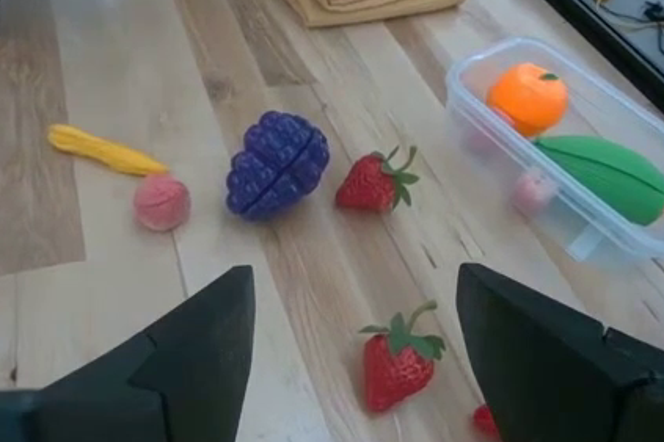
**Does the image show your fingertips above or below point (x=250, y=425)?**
In the image, the fingertips are above point (x=250, y=425).

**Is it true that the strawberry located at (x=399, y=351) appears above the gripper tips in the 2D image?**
No.

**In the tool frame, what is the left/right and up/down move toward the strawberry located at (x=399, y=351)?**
Move the gripper 0.029 m to the right and 0.088 m down.

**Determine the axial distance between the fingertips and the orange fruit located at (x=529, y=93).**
Something like 0.260 m.

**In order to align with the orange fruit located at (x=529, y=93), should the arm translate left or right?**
Right, that's it.

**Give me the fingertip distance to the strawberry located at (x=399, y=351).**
roughly 0.131 m

